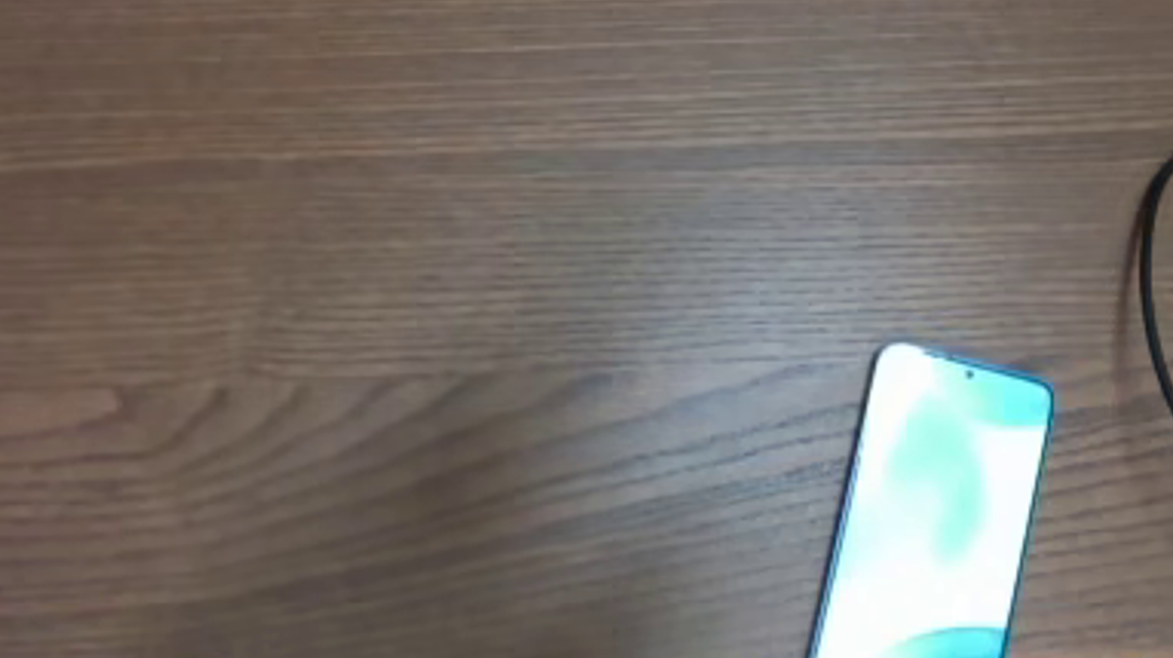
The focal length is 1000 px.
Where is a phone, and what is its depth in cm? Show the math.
Pixel: (938, 512)
Edge pixels: (836, 537), (1019, 576)
Span in pixels = sqrt((1019 - 836)**2 + (576 - 537)**2) = 187 px
Actual span ~ 7.5 cm
Depth = focal length * actual span / span in pixels = 1000 * 7.5 / 187 = 40.1 cm
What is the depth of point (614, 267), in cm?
40.2
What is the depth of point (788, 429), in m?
0.40
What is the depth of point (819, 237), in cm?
41.1
